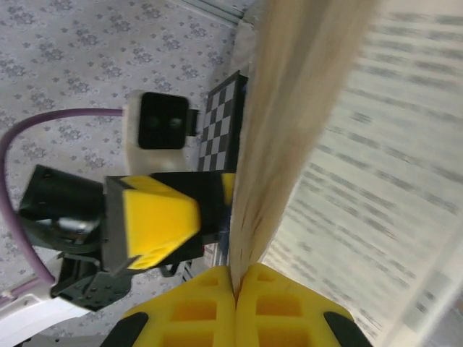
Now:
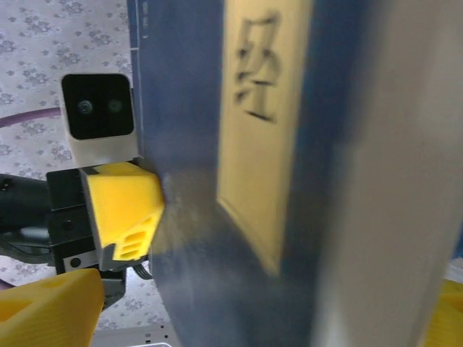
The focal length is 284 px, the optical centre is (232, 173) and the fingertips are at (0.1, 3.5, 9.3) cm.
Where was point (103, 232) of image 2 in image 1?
[133, 244]
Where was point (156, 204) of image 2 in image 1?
[192, 226]
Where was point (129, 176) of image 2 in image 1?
[168, 197]
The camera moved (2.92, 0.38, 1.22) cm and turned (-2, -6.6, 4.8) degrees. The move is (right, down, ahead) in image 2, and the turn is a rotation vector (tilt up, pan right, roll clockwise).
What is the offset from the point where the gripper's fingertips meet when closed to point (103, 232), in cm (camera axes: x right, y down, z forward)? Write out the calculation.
In image 1: (133, 244)
Lens distortion: small
With the camera's turn undone = (133, 244) rotated by (2, 6.6, -4.8) degrees = (175, 238)
Shift in x = 175 − 103 = 72 px
Pixels from centre = 175 − 232 = -57 px
Depth = (focal length × move right − pixels from centre × move ahead) ÷ shift = (284 × 2.92 − (-57) × 1.22) ÷ 72 = (829.28 − (-69.54)) ÷ 72 = 898.82 ÷ 72 = 12.5 cm
Right of the camera = (x − centre x) × depth ÷ focal length = (103 − 232) × 12.5 ÷ 284 = -5.7 cm
Down from the camera = (y − centre y) × depth ÷ focal length = (232 − 173) × 12.5 ÷ 284 = 2.6 cm
From the fingertips = (right, down, depth) − fingertips = (-5.7, 2.6, 12.5) − (0.1, 3.5, 9.3) = (-5.8, -0.9, 3.2) cm
Would the fingertips close on that exact spot? no
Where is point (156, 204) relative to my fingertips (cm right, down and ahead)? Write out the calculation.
In image 1: (192, 226)
Lens distortion: small
With the camera's turn undone = (192, 226) rotated by (2, 6.6, -4.8) degrees = (229, 217)
Shift in x = 229 − 156 = 73 px
Pixels from centre = 229 − 232 = -3 px
Depth = (focal length × move right − pixels from centre × move ahead) ÷ shift = (284 × 2.92 − (-3) × 1.22) ÷ 73 = (829.28 − (-3.66)) ÷ 73 = 832.94 ÷ 73 = 11.4 cm
Right of the camera = (x − centre x) × depth ÷ focal length = (156 − 232) × 11.4 ÷ 284 = -3.1 cm
Down from the camera = (y − centre y) × depth ÷ focal length = (204 − 173) × 11.4 ÷ 284 = 1.2 cm
From the fingertips = (right, down, depth) − fingertips = (-3.1, 1.2, 11.4) − (0.1, 3.5, 9.3) = (-3.2, -2.3, 2.1) cm
Would the fingertips close on that exact spot? no
